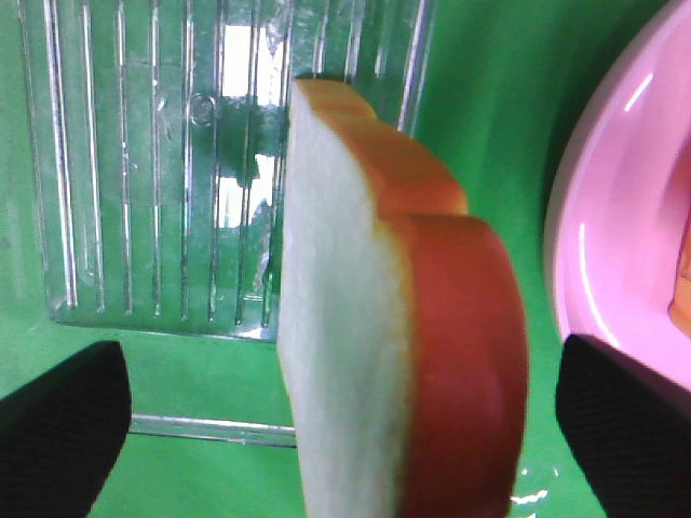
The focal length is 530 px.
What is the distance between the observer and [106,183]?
198 mm

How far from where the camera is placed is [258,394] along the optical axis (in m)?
0.237

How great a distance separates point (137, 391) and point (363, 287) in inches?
7.11

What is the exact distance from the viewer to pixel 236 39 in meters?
0.180

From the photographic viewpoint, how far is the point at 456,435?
0.074 meters

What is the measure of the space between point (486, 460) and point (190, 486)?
22.1 cm

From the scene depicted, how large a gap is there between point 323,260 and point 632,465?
0.240 ft

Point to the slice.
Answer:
(367, 355)

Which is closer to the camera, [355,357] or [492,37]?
[355,357]

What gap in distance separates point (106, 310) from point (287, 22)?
133mm

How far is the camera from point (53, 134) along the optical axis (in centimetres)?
19.1

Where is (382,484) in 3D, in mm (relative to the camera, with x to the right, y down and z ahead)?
(6, 37, 81)

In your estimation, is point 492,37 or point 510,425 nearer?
point 510,425

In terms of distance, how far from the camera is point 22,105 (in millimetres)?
187

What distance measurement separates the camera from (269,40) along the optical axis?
0.590 feet

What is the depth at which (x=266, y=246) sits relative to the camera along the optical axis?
20.7cm

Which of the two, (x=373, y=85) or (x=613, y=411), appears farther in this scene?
(x=373, y=85)

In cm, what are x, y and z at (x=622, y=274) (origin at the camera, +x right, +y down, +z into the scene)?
(10.8, 1.5, 20.9)
